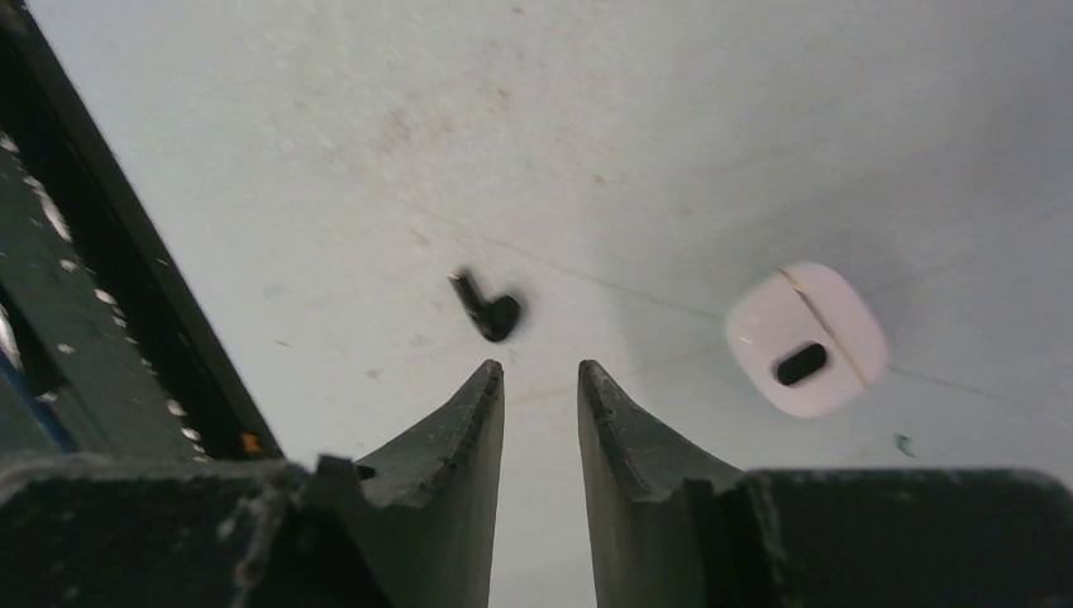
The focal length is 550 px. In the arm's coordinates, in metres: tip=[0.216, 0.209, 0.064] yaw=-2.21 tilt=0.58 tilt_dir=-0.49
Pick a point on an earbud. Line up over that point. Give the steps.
Earbud: at (487, 310)
Spot straight below the gripper: (555, 302)
Error right in the picture ≈ -0.025 m
Error up in the picture ≈ -0.003 m
Picture right, in the arm's axes = (cos(yaw), sin(yaw)) = (cos(-2.21), sin(-2.21)) = (-0.597, -0.803)
Picture up, in the arm's axes = (-sin(yaw), cos(yaw)) = (0.803, -0.597)
Move = error right × picture right + error up × picture up = -0.025 × (-0.597, -0.803) + (-0.003) × (0.803, -0.597) = (0.013, 0.022) m
Goal = tip + move = (0.216, 0.209) + (0.013, 0.022) = (0.229, 0.231) m
Length of the move = √(0.013² + 0.022²) = 0.026 m
Already lined up (within 0.02 m)? 0.026 ≥ 0.02, so no
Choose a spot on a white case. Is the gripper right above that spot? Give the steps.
White case: at (807, 338)
Spot straight below the gripper: (555, 302)
Error right in the picture ≈ 0.085 m
Error up in the picture ≈ -0.004 m
Picture right, in the arm's axes = (cos(yaw), sin(yaw)) = (cos(-2.21), sin(-2.21)) = (-0.597, -0.803)
Picture up, in the arm's axes = (-sin(yaw), cos(yaw)) = (0.803, -0.597)
Move = error right × picture right + error up × picture up = 0.085 × (-0.597, -0.803) + (-0.004) × (0.803, -0.597) = (-0.054, -0.066) m
Goal = tip + move = (0.216, 0.209) + (-0.054, -0.066) = (0.162, 0.143) m
Length of the move = √((-0.054)² + (-0.066)²) = 0.085 m
Lined up (within 0.02 m)? 0.085 ≥ 0.02, so no
